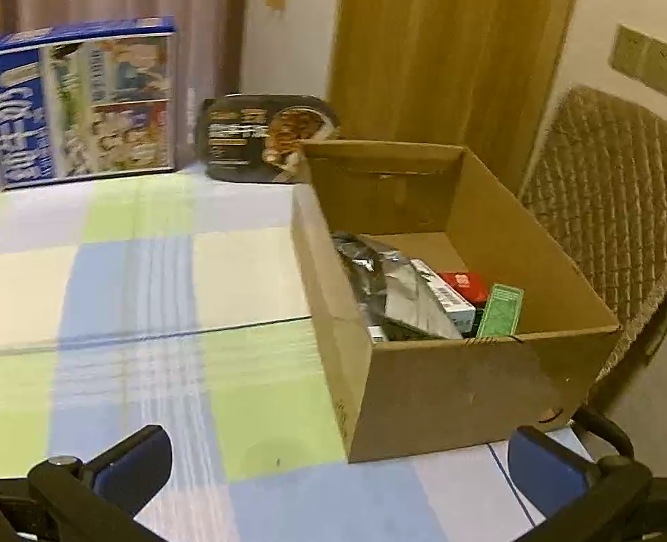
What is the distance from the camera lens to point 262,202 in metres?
0.706

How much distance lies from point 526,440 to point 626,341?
799mm

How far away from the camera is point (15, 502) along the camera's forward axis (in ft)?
0.254

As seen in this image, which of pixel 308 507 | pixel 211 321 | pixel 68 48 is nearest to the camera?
pixel 308 507

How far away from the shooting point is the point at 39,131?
63.2cm

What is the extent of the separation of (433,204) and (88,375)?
44.8 centimetres

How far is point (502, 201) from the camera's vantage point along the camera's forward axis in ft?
1.753

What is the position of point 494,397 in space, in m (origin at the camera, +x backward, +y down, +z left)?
(-0.370, 0.095, -0.122)

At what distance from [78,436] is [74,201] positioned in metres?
0.400

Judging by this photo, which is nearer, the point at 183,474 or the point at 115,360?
the point at 183,474

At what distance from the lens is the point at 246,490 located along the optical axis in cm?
35.7

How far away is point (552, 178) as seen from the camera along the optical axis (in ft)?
3.139

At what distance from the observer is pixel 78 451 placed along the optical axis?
361 millimetres

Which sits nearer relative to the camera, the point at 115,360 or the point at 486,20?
the point at 115,360

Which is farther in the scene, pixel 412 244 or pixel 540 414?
pixel 412 244

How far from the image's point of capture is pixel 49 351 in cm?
44.0

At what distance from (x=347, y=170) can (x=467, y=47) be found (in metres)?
0.490

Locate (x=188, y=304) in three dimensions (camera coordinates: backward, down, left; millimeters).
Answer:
(-521, 34, 150)

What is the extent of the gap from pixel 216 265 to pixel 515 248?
0.330 metres

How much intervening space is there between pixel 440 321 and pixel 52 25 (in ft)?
4.956

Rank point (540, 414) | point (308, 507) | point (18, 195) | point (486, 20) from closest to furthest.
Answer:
1. point (308, 507)
2. point (540, 414)
3. point (18, 195)
4. point (486, 20)

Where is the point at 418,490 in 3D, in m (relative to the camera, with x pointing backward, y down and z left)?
(-0.372, 0.170, -0.066)

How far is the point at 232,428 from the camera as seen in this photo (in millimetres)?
404
